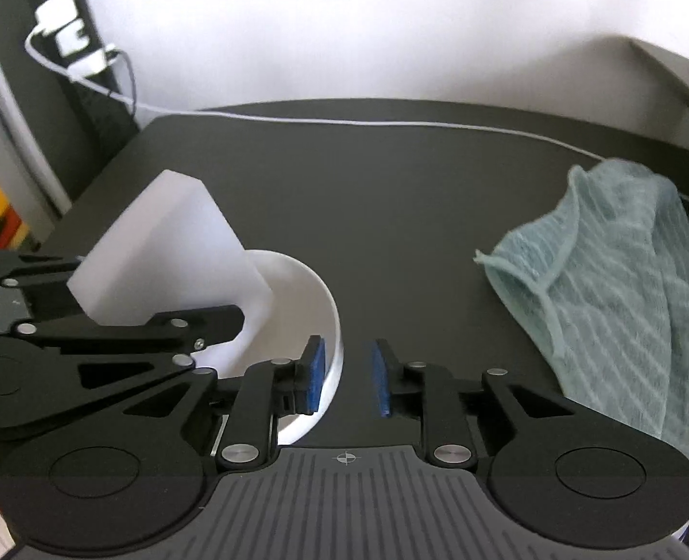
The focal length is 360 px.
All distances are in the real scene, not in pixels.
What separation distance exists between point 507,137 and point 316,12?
0.275m

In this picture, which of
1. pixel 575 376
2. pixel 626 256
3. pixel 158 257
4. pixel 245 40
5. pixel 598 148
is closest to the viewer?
pixel 158 257

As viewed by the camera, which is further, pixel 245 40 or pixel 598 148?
pixel 245 40

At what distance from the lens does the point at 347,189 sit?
0.319 metres

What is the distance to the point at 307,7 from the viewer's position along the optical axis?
13.63 inches

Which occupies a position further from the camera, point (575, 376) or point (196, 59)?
point (196, 59)

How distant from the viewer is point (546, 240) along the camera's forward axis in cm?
22.3

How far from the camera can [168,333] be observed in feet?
0.404

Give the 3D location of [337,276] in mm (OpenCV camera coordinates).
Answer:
(-5, -3, 260)

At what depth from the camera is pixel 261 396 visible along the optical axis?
0.262 feet

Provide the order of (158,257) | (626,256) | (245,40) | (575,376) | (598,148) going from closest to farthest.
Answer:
(158,257) < (575,376) < (626,256) < (598,148) < (245,40)

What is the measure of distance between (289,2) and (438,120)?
242 millimetres

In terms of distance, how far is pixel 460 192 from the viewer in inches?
11.73

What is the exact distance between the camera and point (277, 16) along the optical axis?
36.3 cm

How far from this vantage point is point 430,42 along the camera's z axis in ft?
1.148

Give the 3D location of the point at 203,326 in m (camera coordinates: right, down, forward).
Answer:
(-0.062, 0.020, 0.149)

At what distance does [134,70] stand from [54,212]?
284 millimetres

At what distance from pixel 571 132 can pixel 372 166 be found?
0.837 feet

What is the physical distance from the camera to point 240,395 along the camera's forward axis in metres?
0.079

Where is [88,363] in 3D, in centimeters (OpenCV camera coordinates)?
(-7.7, 2.5, 8.5)

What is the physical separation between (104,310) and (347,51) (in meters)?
0.414

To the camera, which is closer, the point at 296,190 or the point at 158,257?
the point at 158,257

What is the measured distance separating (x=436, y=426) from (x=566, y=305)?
0.628 feet
